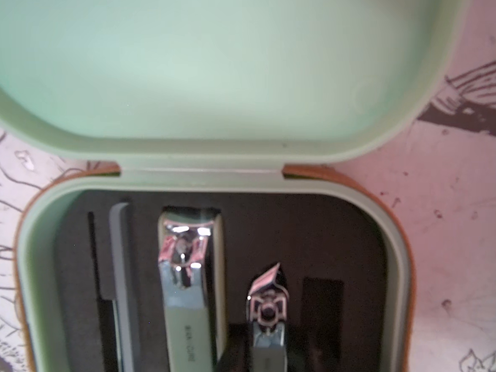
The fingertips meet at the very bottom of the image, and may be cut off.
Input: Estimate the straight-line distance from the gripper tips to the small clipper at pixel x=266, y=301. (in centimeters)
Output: About 2.3 cm
